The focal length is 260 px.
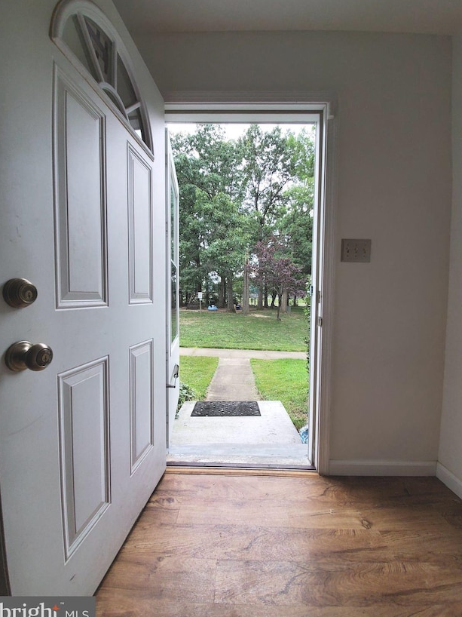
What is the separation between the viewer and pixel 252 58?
143 centimetres

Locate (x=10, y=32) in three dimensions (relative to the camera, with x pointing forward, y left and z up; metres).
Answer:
(0.58, 0.48, 0.61)

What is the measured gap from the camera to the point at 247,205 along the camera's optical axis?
8222 mm

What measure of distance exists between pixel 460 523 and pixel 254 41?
260cm

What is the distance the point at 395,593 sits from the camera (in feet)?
2.96

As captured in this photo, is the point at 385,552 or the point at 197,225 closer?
the point at 385,552

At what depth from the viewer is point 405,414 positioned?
59.1 inches

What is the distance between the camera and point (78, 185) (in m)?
0.79

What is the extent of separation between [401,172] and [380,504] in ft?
5.69

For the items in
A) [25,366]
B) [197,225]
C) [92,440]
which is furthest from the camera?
[197,225]

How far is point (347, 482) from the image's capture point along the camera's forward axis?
4.75 feet

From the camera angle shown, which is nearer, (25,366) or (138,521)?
(25,366)

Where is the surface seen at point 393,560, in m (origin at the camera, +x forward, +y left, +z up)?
(1.02, -0.63, -0.98)

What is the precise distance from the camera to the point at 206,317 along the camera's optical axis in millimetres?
7764

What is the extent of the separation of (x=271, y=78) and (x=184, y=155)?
6.93 meters

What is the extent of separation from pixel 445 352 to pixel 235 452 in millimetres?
1404

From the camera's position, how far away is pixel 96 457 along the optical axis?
89 centimetres

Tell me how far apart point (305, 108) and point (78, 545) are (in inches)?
84.4

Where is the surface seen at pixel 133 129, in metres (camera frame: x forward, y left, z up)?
(1.13, 0.42, 0.77)

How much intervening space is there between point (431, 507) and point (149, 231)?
6.33 ft

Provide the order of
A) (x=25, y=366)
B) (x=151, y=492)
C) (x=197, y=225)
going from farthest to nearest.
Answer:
(x=197, y=225) → (x=151, y=492) → (x=25, y=366)

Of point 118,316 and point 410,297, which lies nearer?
point 118,316

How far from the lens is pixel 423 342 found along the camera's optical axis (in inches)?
58.7
